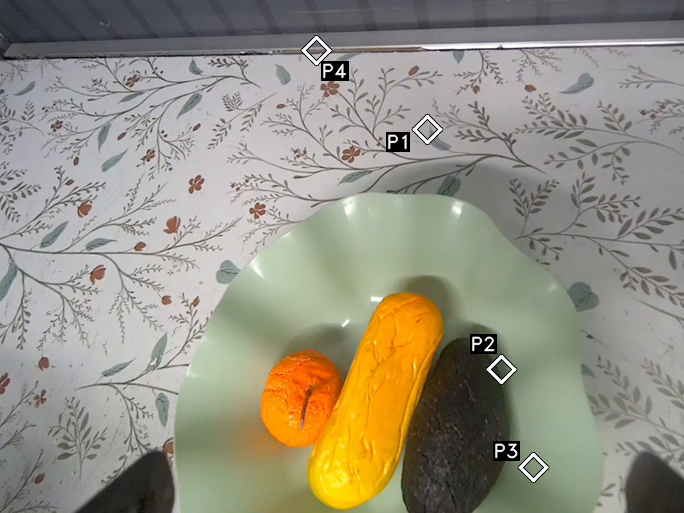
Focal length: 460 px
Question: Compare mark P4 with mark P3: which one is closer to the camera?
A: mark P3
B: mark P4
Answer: A

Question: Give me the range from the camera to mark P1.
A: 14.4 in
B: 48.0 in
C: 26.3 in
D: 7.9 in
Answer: A

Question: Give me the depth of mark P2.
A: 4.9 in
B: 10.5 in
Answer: B

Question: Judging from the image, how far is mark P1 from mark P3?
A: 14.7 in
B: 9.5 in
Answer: B

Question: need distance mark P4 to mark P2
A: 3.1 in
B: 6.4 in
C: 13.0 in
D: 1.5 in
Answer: C

